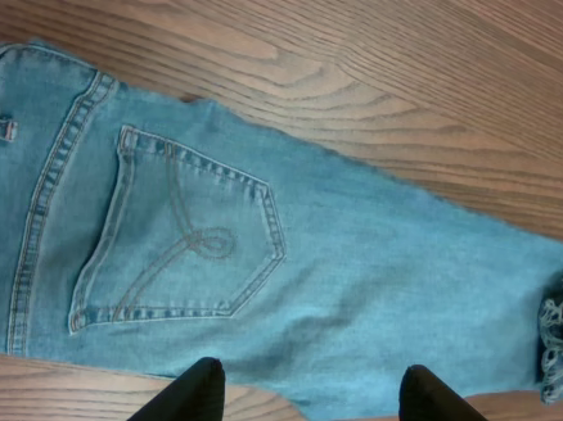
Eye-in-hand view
If this photo were rotated 180 degrees, which side would the back pocket be on, right or left? Right
Bucketing x into two bins where bin 0 is the left half, which does the back pocket fall in, column 0 or column 1? Column 0
